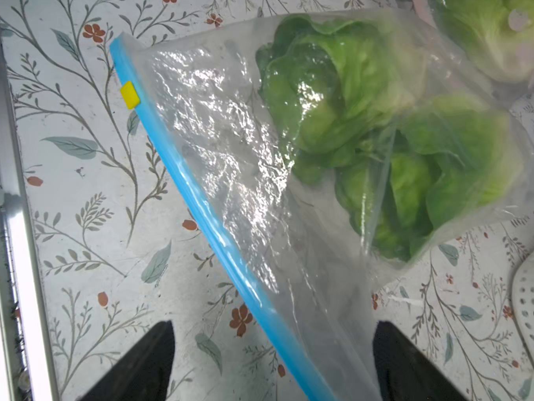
In the wrist view, the vertical jog that puts the tool tip in line with the leaf @ x=207, y=345 is 9cm down.
To be level with the leaf @ x=207, y=345, the gripper must still advance 6cm.
The side-to-side move that centers the gripper on the leaf @ x=207, y=345 is 5cm to the left.
